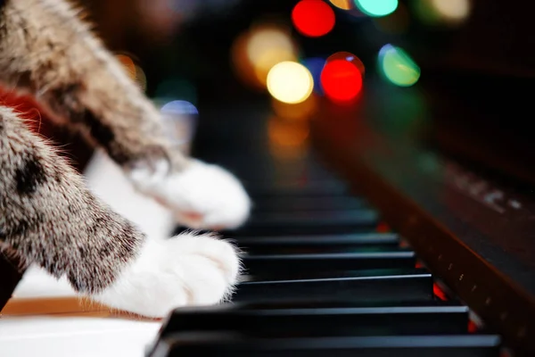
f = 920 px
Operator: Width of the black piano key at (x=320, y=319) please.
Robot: 8 mm
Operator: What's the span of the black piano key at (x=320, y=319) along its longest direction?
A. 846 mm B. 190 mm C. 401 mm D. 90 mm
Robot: D. 90 mm
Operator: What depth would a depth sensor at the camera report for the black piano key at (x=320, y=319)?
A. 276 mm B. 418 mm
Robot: A. 276 mm
